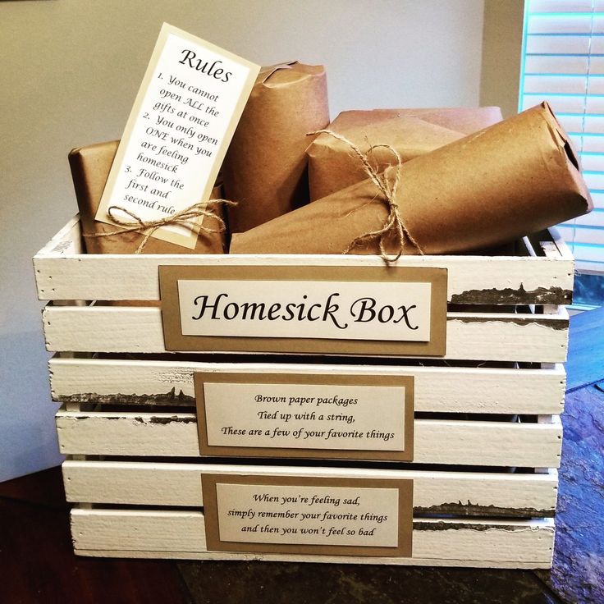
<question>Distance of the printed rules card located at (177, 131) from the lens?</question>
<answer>~0.854 m</answer>
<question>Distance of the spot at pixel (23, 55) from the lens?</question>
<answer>~1.003 m</answer>
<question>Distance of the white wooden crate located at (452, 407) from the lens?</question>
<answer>~0.805 m</answer>
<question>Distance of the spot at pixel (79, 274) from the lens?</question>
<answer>~0.803 m</answer>
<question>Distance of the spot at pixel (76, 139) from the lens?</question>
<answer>~1.048 m</answer>
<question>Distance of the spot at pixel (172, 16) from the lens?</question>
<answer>~1.046 m</answer>
